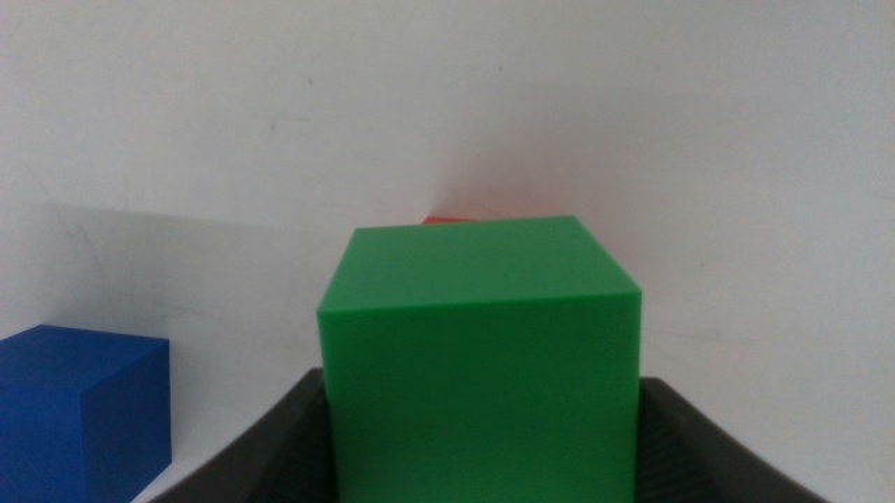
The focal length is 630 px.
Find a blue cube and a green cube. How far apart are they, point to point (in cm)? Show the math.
Blue cube: pixel (84, 405), depth: about 18.3 cm
Green cube: pixel (481, 348), depth: about 10.0 cm
Offset in the image plane: about 11.3 cm
Depth offset = 18.3 - 10.0 = 8.3 cm
Straight-line distance = sqrt(offset in the image plane^2 + depth offset^2) = sqrt(11.3^2 + 8.3^2) = 14.0 cm
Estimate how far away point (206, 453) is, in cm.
24.3
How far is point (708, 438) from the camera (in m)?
0.091
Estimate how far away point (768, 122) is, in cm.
19.8
